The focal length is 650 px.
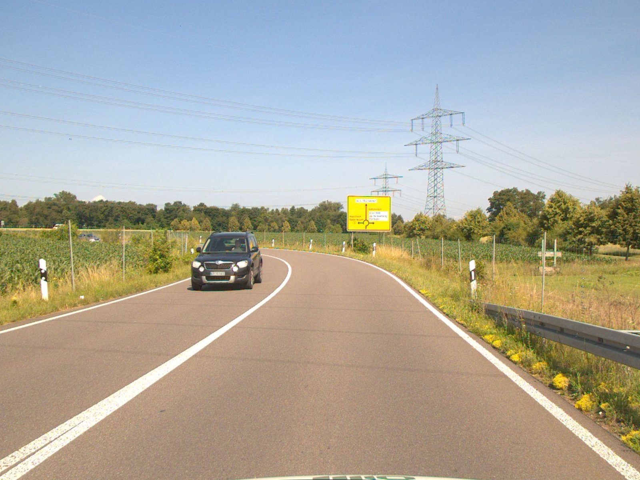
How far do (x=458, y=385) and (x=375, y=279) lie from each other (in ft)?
49.8

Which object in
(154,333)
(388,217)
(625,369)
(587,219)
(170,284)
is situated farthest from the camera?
(587,219)

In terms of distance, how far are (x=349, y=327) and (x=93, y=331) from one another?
4194 millimetres

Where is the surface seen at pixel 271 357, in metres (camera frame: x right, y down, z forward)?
(-0.61, 1.42, 8.19)

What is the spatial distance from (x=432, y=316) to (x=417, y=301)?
2.77 meters

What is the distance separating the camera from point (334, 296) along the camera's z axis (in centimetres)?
1634

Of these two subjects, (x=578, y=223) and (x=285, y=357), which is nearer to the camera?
(x=285, y=357)

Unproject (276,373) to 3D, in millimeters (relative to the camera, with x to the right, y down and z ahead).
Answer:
(-481, 1405, 7174)

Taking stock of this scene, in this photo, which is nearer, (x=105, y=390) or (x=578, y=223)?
(x=105, y=390)

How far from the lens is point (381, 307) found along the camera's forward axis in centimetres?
1388

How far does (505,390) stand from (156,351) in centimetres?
460

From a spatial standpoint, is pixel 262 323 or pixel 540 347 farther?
pixel 262 323

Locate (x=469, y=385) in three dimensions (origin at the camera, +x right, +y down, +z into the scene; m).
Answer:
(1.54, 1.43, 6.66)

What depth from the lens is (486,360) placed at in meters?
8.04

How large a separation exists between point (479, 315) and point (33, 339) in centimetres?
744

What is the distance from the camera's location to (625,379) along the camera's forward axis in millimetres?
6183

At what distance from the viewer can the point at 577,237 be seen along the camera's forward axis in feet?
238

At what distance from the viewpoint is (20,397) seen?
6.18 metres

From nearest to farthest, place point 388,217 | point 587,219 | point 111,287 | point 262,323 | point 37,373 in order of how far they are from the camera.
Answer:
point 37,373, point 262,323, point 111,287, point 388,217, point 587,219

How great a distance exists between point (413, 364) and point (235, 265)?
12.3 m

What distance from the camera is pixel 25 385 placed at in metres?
6.64

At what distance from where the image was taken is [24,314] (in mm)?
12429

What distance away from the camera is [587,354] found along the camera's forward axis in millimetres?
7367
